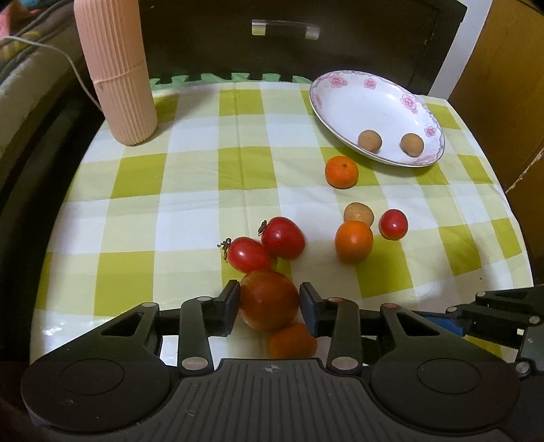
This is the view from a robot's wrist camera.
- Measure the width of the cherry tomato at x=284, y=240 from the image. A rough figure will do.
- Roughly 0.03 m.
